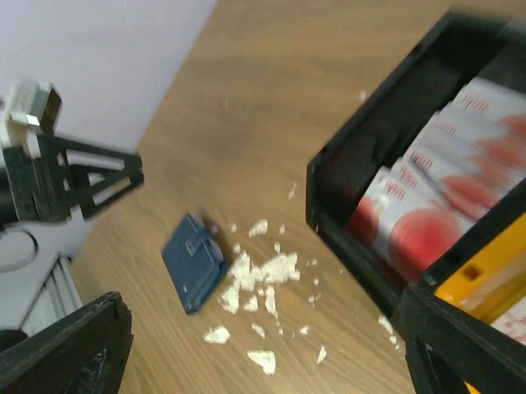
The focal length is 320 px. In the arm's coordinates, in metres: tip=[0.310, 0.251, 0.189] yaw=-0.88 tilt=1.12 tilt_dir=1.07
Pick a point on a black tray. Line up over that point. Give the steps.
Black tray: at (459, 48)
Spot straight below the gripper: (424, 349)
Error right in the image: about 0.083 m
Error up in the image: about 0.178 m
Image right, in the arm's axes = (cos(yaw), sin(yaw)) = (cos(-0.88), sin(-0.88)) = (0.637, -0.771)
Image up, in the arm's axes = (-sin(yaw), cos(yaw)) = (0.771, 0.637)
Move = error right * image right + error up * image up = 0.083 * (0.637, -0.771) + 0.178 * (0.771, 0.637) = (0.190, 0.049) m
Goal = tip + move = (0.310, 0.251) + (0.190, 0.049) = (0.500, 0.300) m
Distance to move = sqrt(0.190^2 + 0.049^2) = 0.196 m
Lined up before moving (within 0.02 m)? 0.196 >= 0.02, so no
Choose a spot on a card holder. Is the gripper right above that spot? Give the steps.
Card holder: at (196, 264)
Spot straight below the gripper: (424, 349)
Error right in the image: about -0.217 m
Error up in the image: about 0.100 m
Image right, in the arm's axes = (cos(yaw), sin(yaw)) = (cos(-0.88), sin(-0.88)) = (0.637, -0.771)
Image up, in the arm's axes = (-sin(yaw), cos(yaw)) = (0.771, 0.637)
Move = error right * image right + error up * image up = -0.217 * (0.637, -0.771) + 0.100 * (0.771, 0.637) = (-0.061, 0.231) m
Goal = tip + move = (0.310, 0.251) + (-0.061, 0.231) = (0.249, 0.482) m
Distance to move = sqrt((-0.061)^2 + 0.231^2) = 0.239 m
Lined up (within 0.02 m)? 0.239 >= 0.02, so no
